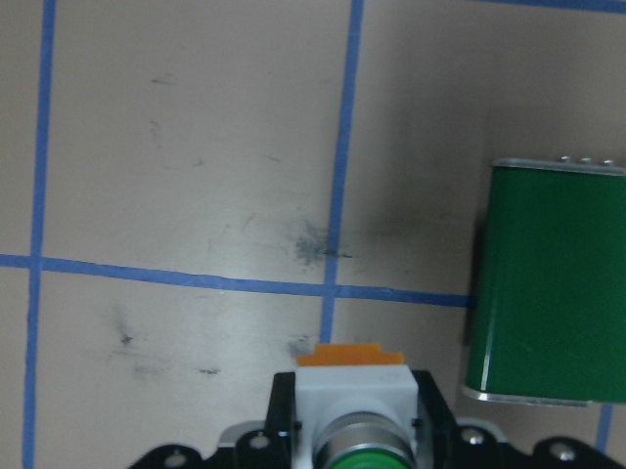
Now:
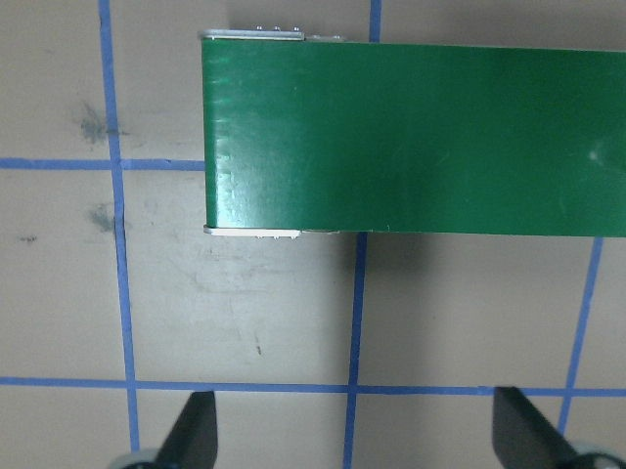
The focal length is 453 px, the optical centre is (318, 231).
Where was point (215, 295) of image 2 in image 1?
hidden
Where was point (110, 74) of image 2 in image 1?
[339, 190]
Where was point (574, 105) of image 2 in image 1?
out of view
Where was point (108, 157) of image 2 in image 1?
[322, 282]
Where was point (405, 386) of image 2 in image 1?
out of view
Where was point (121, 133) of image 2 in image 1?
[342, 255]
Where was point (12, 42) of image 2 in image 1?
[233, 148]
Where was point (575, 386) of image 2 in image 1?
out of view
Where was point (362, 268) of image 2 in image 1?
[604, 429]
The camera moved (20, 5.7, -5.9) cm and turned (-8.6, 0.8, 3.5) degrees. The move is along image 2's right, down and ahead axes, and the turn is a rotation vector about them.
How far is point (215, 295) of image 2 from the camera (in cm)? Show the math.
In image 1: hidden, so can't triangulate
Depth by eye ≈ 46.7 cm
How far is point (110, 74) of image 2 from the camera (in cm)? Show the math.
In image 1: (339, 190)
Lens distortion: small
Corrected for the turn = (339, 190) rotated by (8.6, -0.8, -3.5) degrees = (328, 119)
Shift in x = 328 − 110 = 218 px
Pixels from centre = 328 − 318 = 10 px
Depth = (focal length × move right − pixels from centre × move ahead) ÷ shift = (453 × 20 − 10 × (-5.9)) ÷ 218 = (9060 − (-59)) ÷ 218 = 9119 ÷ 218 = 41.8 cm
